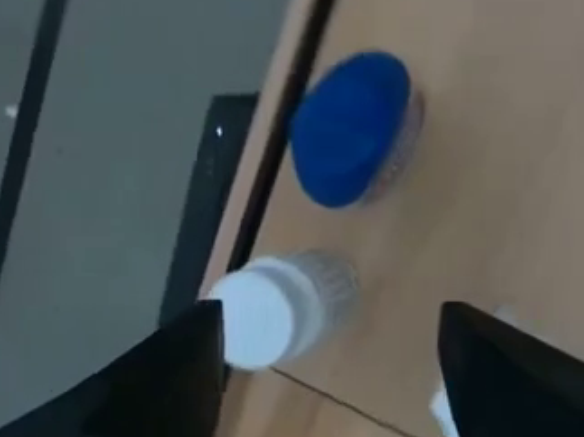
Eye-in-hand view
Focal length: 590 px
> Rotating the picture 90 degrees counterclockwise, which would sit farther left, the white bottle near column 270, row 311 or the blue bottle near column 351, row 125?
the blue bottle
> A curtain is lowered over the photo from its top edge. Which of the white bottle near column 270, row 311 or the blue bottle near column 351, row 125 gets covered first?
the blue bottle
